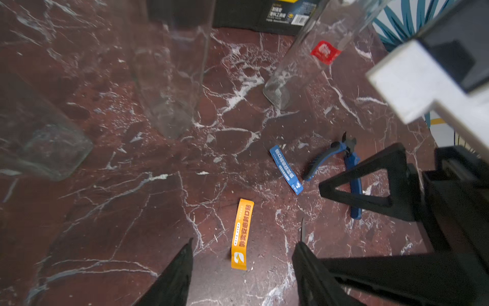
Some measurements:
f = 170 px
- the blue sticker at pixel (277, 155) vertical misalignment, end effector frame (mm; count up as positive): -44
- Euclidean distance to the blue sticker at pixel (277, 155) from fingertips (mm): 200
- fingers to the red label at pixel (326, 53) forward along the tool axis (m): 0.173
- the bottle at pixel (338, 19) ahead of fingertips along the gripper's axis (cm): 15.9
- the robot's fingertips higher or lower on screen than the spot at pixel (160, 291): higher
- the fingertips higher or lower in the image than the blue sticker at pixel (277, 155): lower
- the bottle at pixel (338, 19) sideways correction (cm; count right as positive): +10.1
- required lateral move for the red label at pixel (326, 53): right
